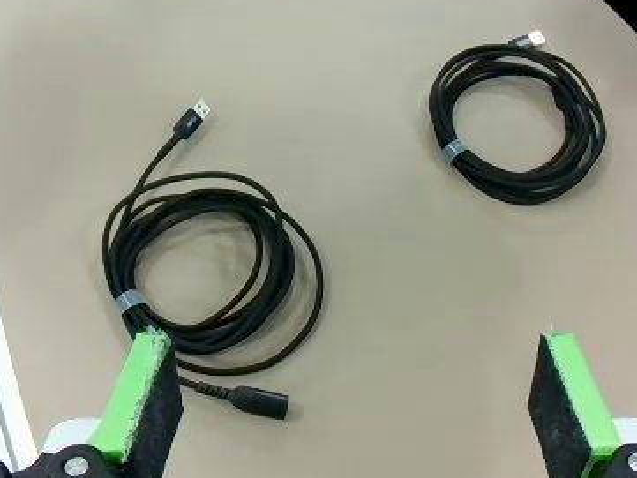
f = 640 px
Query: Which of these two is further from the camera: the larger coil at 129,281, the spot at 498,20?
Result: spot at 498,20
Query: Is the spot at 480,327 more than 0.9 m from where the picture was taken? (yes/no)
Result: No.
